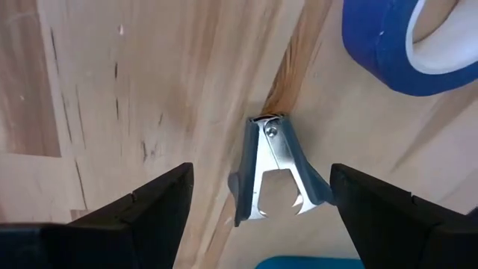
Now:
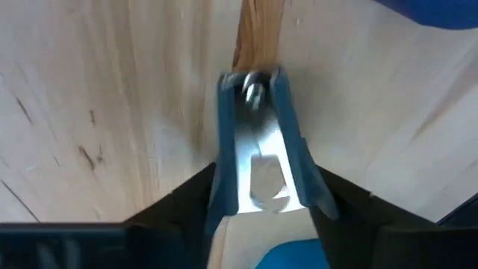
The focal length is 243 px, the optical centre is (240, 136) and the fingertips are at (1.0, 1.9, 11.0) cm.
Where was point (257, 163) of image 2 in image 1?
[268, 174]
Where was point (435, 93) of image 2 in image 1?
[407, 137]
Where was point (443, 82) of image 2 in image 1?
[413, 130]
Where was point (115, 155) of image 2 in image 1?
[164, 151]
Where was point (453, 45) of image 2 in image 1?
[420, 105]
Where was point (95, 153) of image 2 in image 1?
[151, 148]
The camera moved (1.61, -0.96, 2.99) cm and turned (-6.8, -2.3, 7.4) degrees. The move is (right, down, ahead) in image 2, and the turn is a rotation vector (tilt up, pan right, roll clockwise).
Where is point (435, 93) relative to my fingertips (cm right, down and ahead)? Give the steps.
Match in image 1: (407, 137)
Lens distortion: small
Corrected for the turn = (407, 137) rotated by (6.8, 2.3, -7.4) degrees = (421, 85)
Shift in x = 421 - 435 = -14 px
Pixels from centre = 421 - 240 = 181 px
Depth = (focal length * move right - pixels from centre * move ahead) / shift = (243 * 1.61 - 181 * 2.99) / (-14) = (391.23 - 541.19) / (-14) = -149.96 / (-14) = 10.7 cm
Right of the camera = (x - centre x) * depth / focal length = (435 - 240) * 10.7 / 243 = 8.6 cm
Down from the camera = (y - centre y) * depth / focal length = (93 - 136) * 10.7 / 243 = -1.9 cm
From the fingertips = (right, down, depth) - fingertips = (8.6, -1.9, 10.7) - (1.0, 1.9, 11.0) = (7.6, -3.8, -0.3) cm
Between the fingers? no
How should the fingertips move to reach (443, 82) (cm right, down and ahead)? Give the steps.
Match in image 1: (413, 130)
Lens distortion: small
Corrected for the turn = (413, 130) rotated by (6.8, 2.3, -7.4) degrees = (427, 76)
Shift in x = 427 - 443 = -16 px
Pixels from centre = 427 - 240 = 187 px
Depth = (focal length * move right - pixels from centre * move ahead) / shift = (243 * 1.61 - 187 * 2.99) / (-16) = (391.23 - 559.13) / (-16) = -167.9 / (-16) = 10.5 cm
Right of the camera = (x - centre x) * depth / focal length = (443 - 240) * 10.5 / 243 = 8.8 cm
Down from the camera = (y - centre y) * depth / focal length = (82 - 136) * 10.5 / 243 = -2.3 cm
From the fingertips = (right, down, depth) - fingertips = (8.8, -2.3, 10.5) - (1.0, 1.9, 11.0) = (7.8, -4.2, -0.5) cm
Between the fingers? no
